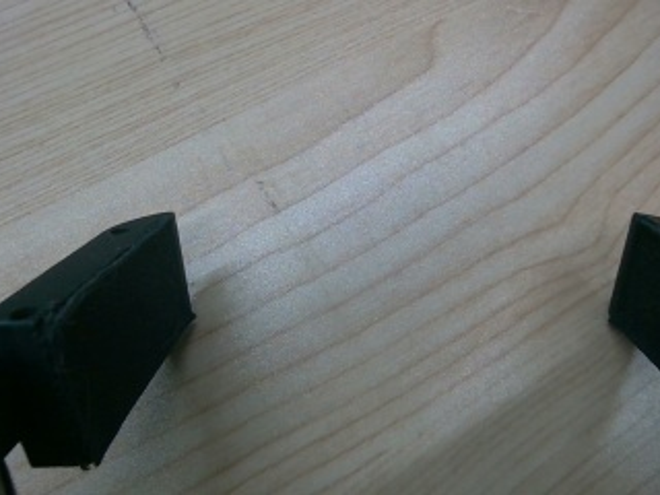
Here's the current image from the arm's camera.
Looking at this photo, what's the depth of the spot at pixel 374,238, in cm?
10.9 cm
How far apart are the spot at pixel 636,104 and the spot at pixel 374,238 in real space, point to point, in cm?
8.5 cm
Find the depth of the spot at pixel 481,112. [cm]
12.0 cm
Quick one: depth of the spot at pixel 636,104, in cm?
11.8 cm
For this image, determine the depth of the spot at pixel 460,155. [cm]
11.6 cm
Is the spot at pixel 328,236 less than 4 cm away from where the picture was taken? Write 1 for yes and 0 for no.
0
